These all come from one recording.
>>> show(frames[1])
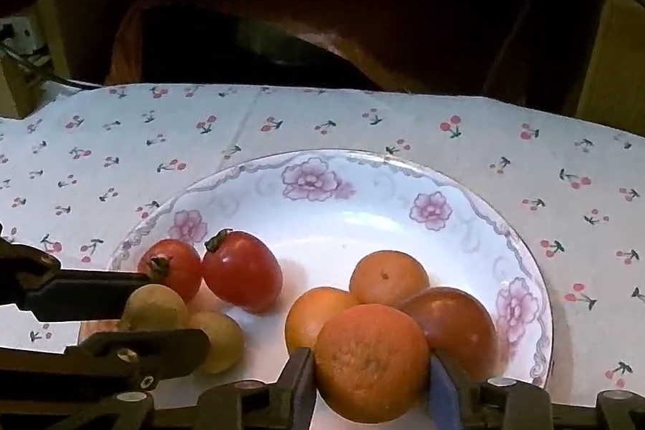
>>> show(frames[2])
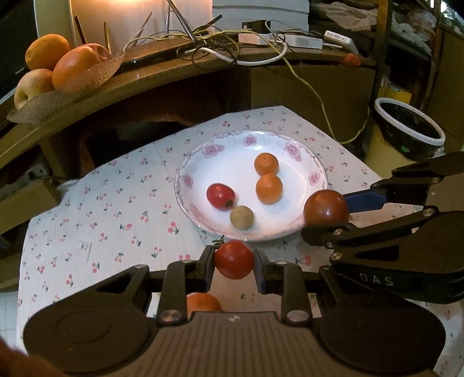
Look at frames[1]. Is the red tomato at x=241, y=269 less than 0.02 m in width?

No

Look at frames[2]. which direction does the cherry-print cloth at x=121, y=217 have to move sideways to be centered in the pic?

right

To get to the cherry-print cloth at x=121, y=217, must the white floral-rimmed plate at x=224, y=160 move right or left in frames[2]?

left

